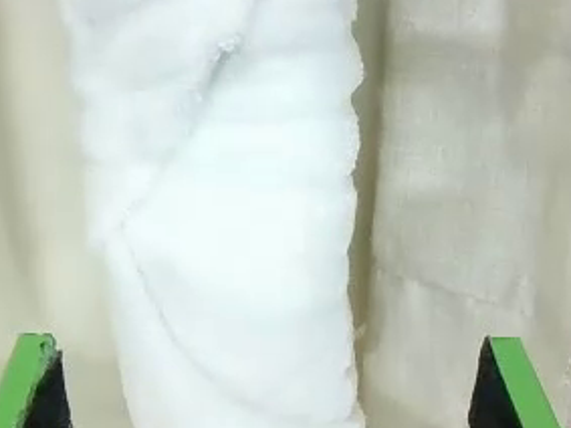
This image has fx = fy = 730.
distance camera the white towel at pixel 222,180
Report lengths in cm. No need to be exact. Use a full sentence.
Looking through the camera, the white towel at pixel 222,180 is about 19 cm away.
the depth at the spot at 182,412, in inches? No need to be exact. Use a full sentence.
From the lens, the spot at 182,412 is about 9 in away.
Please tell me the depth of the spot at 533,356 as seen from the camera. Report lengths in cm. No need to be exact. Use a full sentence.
Seen from the camera, the spot at 533,356 lies at a depth of 22 cm.
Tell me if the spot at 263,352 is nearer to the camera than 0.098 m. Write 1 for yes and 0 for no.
0
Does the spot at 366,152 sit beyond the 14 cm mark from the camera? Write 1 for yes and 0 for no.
1
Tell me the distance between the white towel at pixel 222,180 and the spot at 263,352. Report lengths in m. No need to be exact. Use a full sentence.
The distance of the white towel at pixel 222,180 from the spot at 263,352 is about 0.05 m.
